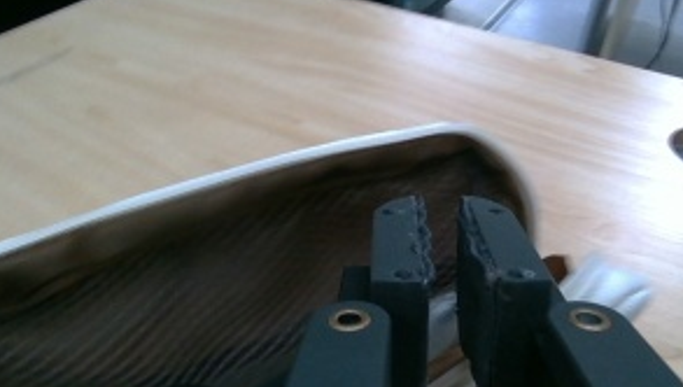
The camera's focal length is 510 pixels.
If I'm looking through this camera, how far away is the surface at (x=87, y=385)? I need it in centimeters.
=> Roughly 12.8cm from the viewpoint.
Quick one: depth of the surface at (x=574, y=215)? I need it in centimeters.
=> Somewhere near 26.7cm.
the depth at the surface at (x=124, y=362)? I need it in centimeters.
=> About 13.1cm from the camera.
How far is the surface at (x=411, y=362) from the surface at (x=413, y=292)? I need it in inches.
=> roughly 0.5in
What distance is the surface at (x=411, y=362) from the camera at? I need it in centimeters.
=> I'd estimate 8.0cm.
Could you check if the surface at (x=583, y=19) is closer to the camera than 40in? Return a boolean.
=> false
